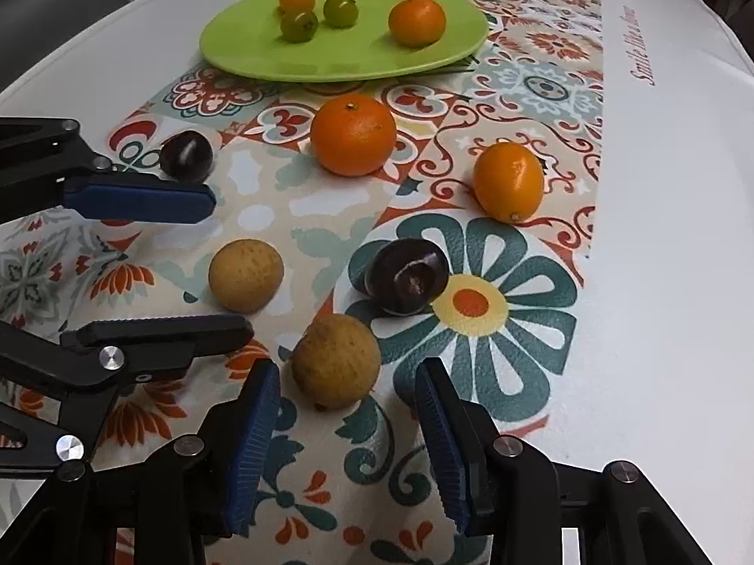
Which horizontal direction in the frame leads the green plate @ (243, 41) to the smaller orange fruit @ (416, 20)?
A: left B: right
B
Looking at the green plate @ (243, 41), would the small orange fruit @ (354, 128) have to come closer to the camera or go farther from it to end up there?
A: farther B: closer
A
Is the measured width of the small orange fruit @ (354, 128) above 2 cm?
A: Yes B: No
A
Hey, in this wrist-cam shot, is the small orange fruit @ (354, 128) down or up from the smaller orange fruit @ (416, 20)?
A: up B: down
B
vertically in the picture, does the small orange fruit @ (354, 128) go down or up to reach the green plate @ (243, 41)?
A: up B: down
A
